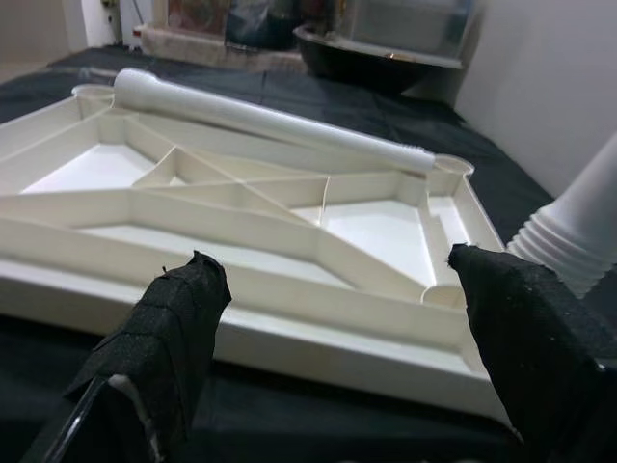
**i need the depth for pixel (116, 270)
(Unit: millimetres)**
Estimated at 230 mm.

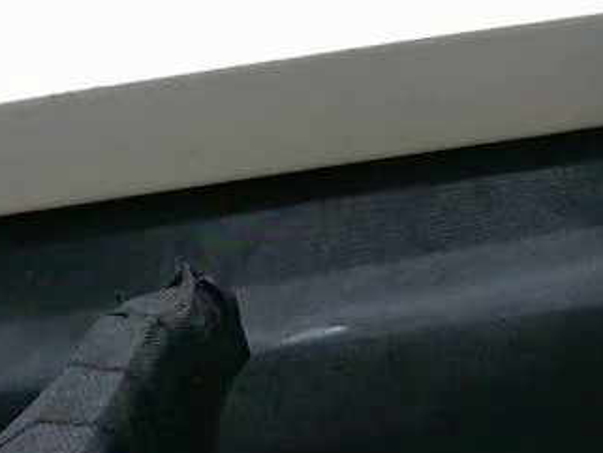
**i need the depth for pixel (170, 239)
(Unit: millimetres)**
Estimated at 195 mm.

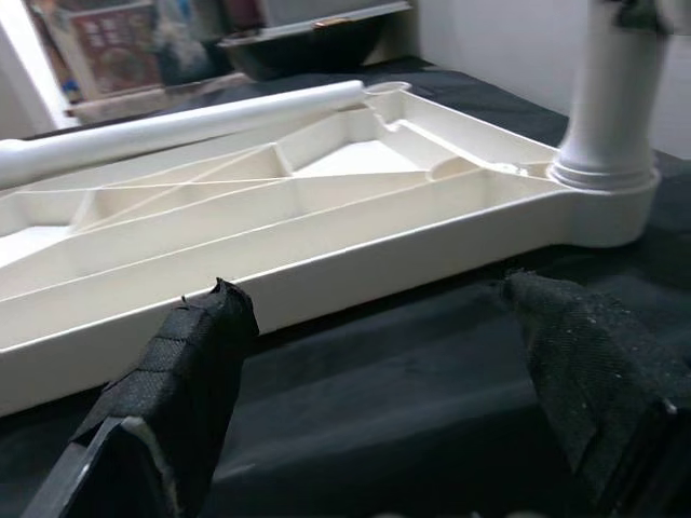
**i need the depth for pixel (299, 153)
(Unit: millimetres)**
Estimated at 394 mm.

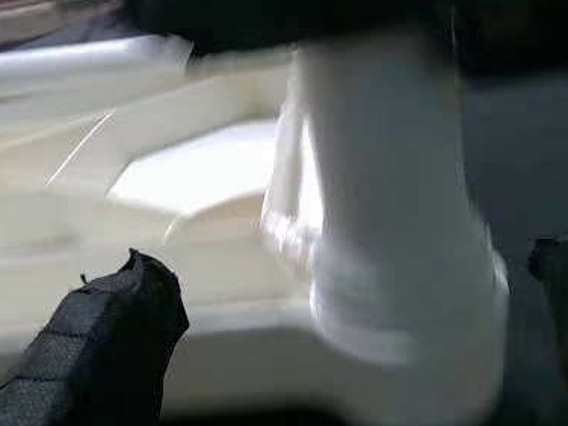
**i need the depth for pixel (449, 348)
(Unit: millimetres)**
Estimated at 166 mm.

